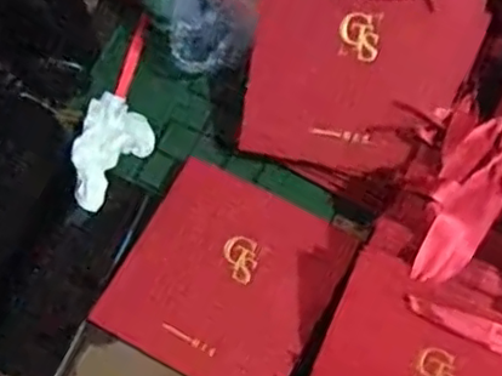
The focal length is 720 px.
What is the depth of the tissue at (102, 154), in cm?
53.9
